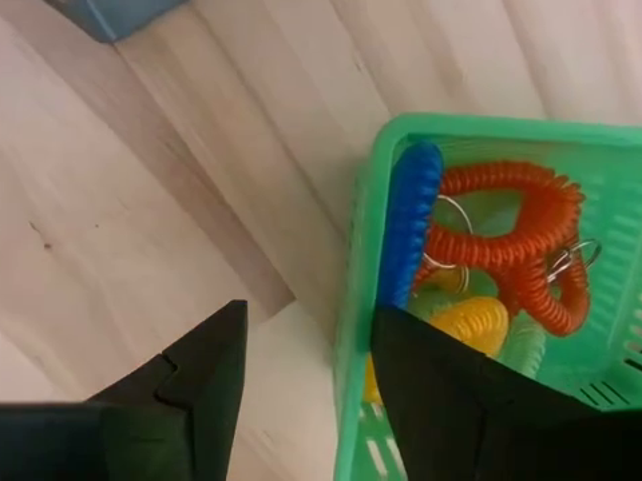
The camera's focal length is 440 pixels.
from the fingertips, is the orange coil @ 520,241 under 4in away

Yes.

